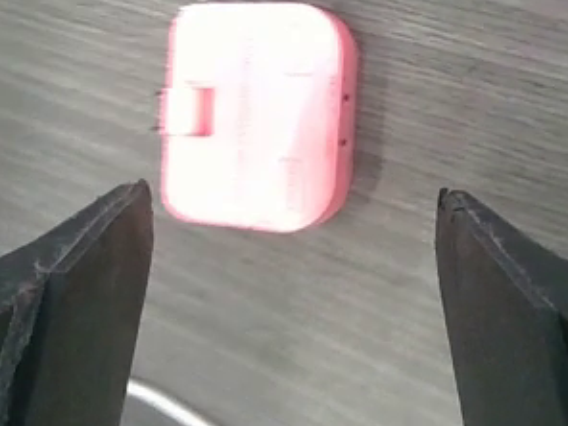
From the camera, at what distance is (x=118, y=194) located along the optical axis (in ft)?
0.456

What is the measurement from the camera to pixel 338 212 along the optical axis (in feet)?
0.734

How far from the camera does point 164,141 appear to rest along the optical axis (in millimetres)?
253

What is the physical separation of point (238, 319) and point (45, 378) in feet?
0.492

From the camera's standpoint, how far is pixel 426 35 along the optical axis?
0.681 feet

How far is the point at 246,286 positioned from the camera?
24.1 cm

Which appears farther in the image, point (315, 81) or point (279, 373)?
point (279, 373)

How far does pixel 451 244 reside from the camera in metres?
0.129

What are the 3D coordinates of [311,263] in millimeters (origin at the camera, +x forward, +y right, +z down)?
(229, 8, 15)

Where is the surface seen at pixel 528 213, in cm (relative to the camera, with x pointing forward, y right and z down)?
(19.8, 6.5, 0.0)

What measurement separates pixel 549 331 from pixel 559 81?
12.7cm

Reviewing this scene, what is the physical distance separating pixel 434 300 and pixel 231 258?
67 mm

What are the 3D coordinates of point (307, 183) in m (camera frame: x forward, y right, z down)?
(0.208, 0.007, -0.008)

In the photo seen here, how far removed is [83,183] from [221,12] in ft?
0.296

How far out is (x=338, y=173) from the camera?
20.9 centimetres

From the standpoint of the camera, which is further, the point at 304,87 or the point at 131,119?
the point at 131,119

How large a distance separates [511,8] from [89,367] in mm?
144

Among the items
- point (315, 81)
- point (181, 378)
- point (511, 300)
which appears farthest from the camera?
point (181, 378)

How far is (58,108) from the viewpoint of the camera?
10.77 inches

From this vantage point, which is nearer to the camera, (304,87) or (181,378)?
(304,87)

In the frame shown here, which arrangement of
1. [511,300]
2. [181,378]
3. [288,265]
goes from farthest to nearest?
1. [181,378]
2. [288,265]
3. [511,300]

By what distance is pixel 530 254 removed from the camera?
0.351ft

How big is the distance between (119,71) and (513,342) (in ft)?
0.645
